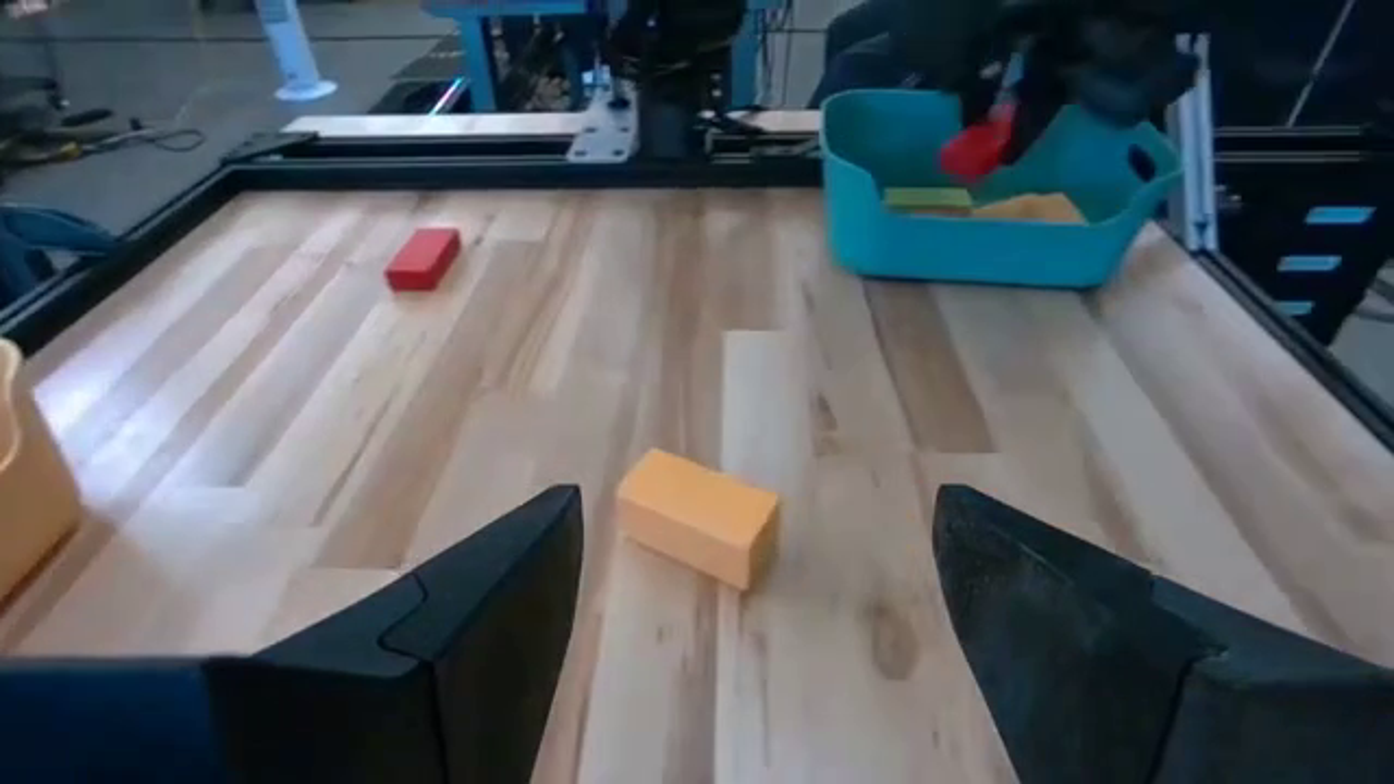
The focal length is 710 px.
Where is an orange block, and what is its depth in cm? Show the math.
Pixel: (698, 517)
Endpoints: (677, 561), (720, 471)
Size in pixels = sqrt((720 - 677)^2 + (561 - 471)^2) = 100 px
Real size: about 4.0 cm
Distance from the camera = focal length * real size / size in pixels = 710 * 4.0 / 100 = 28.4 cm
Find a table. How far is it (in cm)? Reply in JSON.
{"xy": [1003, 456], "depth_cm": 33.2}
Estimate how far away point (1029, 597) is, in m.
0.081
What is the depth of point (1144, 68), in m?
0.329
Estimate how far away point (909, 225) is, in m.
0.418
